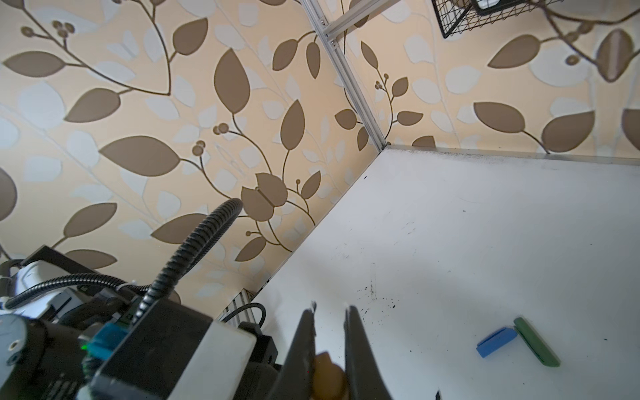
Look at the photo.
(1) What's the straight distance from pixel (274, 76) over to pixel (283, 179), in m?
Solution: 0.30 meters
(2) What's the straight distance from pixel (428, 130) over to pixel (557, 126), in m?
Solution: 0.30 meters
(3) What's the straight distance from pixel (418, 179) over to pixel (453, 239), in m?
Solution: 0.22 meters
(4) please estimate depth for pixel (428, 130)
I need it in m.
Solution: 0.71 meters
(5) how far away is pixel (320, 286) from the camera in this shot
I need it in m.
Solution: 0.59 meters
(6) For this image, determine the depth of pixel (283, 179). I need it in m.
Solution: 0.77 meters
(7) Pixel (274, 76) closer than pixel (557, 126)? Answer yes or no.
Solution: No
(8) Between pixel (418, 179) and pixel (453, 239), which is at greater depth?
Solution: Pixel (418, 179)
